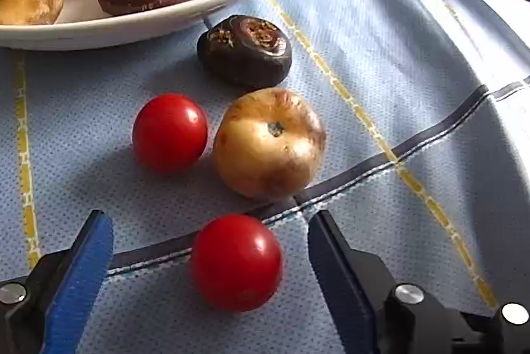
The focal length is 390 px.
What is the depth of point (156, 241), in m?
0.138
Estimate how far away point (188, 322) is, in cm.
11.9
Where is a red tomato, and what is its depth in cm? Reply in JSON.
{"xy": [237, 256], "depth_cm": 10.6}
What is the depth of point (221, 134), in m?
0.140
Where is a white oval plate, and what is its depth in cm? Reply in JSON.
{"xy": [83, 26], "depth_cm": 15.4}
